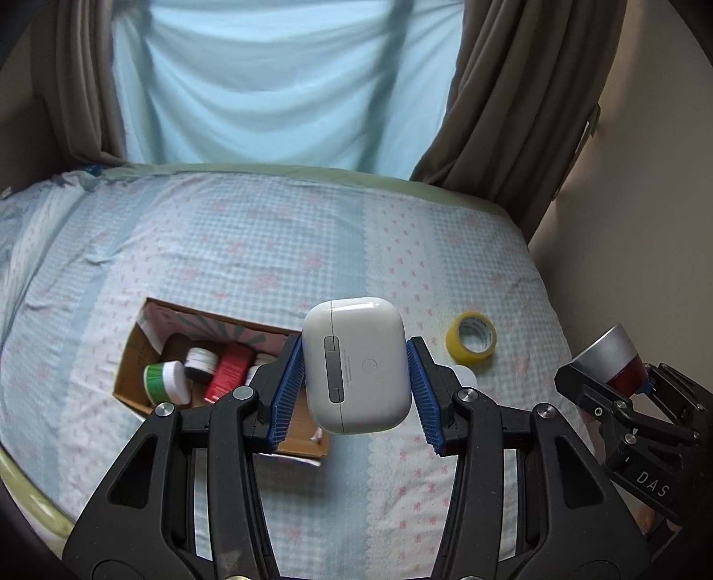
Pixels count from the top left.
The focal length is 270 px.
- i wonder if the white case is wider than 0.02 m
- yes
- Kindly provide the distance between the brown cardboard box at (159,319) and the white case at (367,361). [meters] Answer in a sentence.
- My estimate is 0.425 m.
